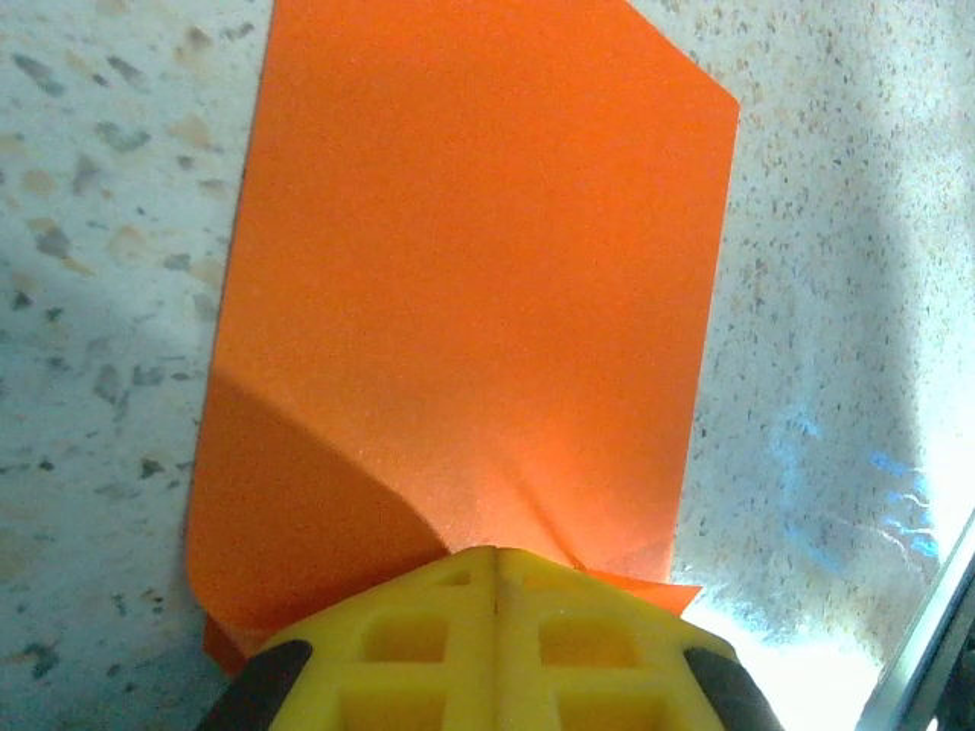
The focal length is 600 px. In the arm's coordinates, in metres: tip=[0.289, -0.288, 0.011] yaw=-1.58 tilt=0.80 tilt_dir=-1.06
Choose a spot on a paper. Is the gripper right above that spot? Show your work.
Paper: pixel (474, 291)
Going straight down, the gripper lands at: (483, 576)
Gap right in the image: about -0.003 m
Gap up in the image: about 0.045 m
Image right, in the arm's axes = (cos(yaw), sin(yaw)) = (cos(-1.58), sin(-1.58)) = (-0.009, -1.000)
Image up, in the arm's axes = (-sin(yaw), cos(yaw)) = (1.000, -0.009)
Move = gap right * image right + gap up * image up = -0.003 * (-0.009, -1.000) + 0.045 * (1.000, -0.009) = (0.045, 0.003) m
Target = tip + move = (0.289, -0.288) + (0.045, 0.003) = (0.334, -0.285) m
Length of the move = sqrt(0.045^2 + 0.003^2) = 0.045 m
Lined up (within 0.02 m)? 0.045 >= 0.02, so no
